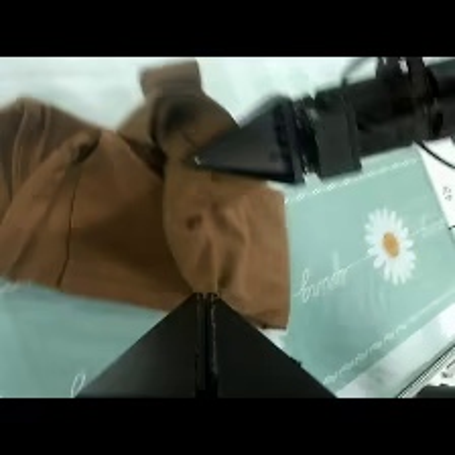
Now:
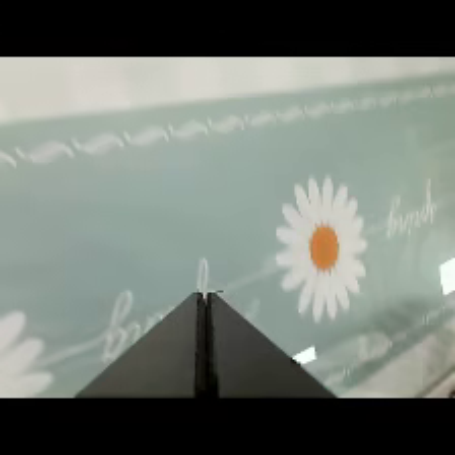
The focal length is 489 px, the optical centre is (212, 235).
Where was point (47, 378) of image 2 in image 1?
out of view
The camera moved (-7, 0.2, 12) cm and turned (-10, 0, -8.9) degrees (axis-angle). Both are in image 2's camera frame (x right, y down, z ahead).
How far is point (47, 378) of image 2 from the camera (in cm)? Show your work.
Match in image 1: out of view, so can't triangulate
Estimated depth ≈ 28.4 cm
